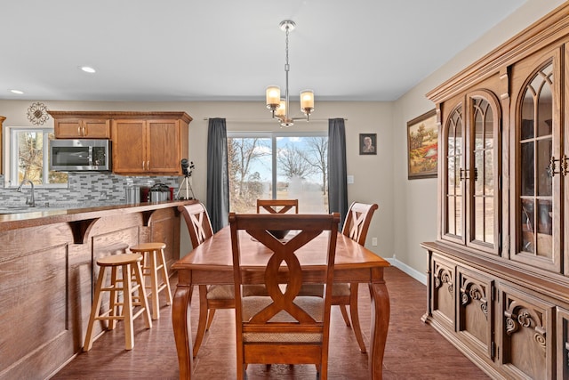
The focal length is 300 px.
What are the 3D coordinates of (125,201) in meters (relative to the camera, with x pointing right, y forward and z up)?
(-2.25, 4.30, -0.16)

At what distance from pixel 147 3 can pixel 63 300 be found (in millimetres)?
2101

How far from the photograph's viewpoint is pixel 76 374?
1.89 m

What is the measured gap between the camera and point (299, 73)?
3.43 m

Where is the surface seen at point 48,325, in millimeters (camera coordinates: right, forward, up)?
(-1454, 1871, -833)

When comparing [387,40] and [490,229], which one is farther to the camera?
[387,40]

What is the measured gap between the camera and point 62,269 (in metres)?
1.99

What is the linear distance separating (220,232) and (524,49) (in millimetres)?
2265

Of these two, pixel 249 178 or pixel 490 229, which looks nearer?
pixel 490 229

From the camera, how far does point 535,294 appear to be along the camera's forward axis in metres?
1.52

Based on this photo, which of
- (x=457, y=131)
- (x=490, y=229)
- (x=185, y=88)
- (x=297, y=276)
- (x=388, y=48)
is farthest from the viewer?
(x=185, y=88)

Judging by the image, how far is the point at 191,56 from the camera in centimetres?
300

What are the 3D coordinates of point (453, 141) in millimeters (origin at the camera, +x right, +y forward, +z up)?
(1316, 2359, 373)

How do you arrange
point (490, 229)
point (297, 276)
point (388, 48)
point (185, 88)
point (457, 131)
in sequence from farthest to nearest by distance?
point (185, 88), point (388, 48), point (457, 131), point (490, 229), point (297, 276)

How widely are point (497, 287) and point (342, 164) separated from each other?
9.00 ft

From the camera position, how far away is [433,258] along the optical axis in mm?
2488

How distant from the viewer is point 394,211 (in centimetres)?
446

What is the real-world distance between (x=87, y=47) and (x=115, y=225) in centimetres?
168

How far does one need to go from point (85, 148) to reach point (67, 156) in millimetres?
278

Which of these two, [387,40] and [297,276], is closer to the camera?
[297,276]

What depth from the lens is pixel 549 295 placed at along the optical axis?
1428mm

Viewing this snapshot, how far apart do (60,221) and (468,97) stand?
106 inches

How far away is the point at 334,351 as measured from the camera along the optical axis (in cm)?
211
